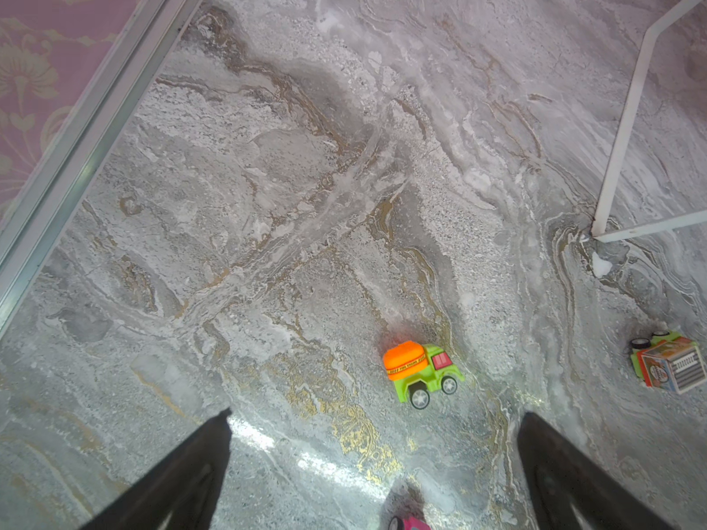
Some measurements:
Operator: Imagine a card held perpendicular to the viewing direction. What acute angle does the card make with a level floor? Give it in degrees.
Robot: 6°
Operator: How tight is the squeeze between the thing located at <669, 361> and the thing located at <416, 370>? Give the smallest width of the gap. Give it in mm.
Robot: 151 mm
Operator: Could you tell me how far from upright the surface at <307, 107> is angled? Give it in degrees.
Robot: 90°
